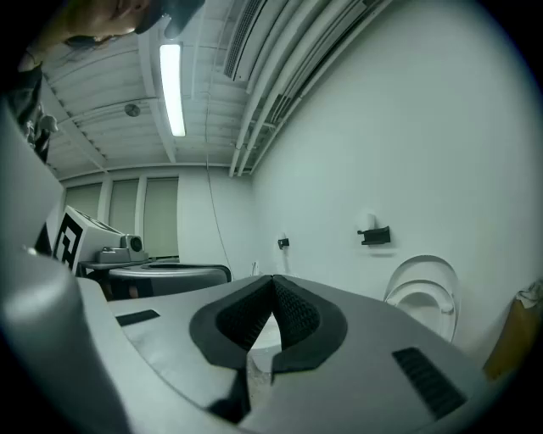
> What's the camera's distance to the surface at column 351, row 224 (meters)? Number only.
0.839
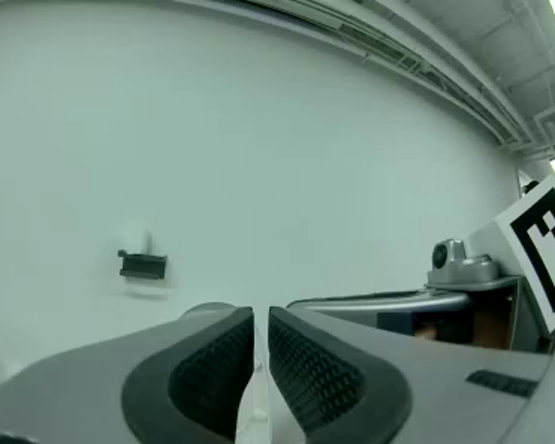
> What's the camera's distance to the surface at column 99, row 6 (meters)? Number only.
0.726
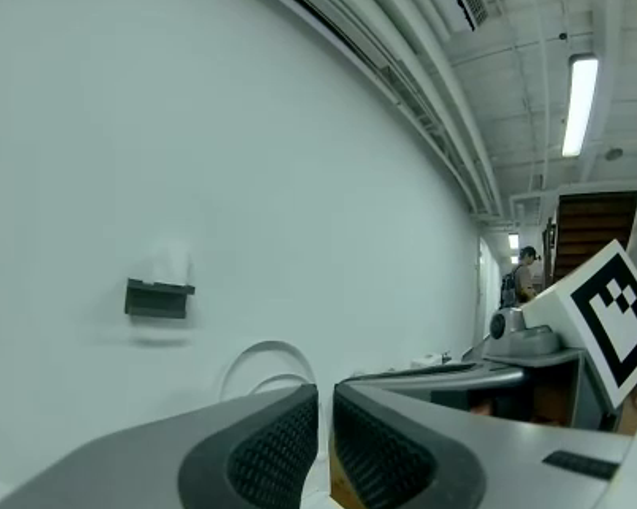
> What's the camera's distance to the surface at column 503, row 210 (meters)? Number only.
2.924
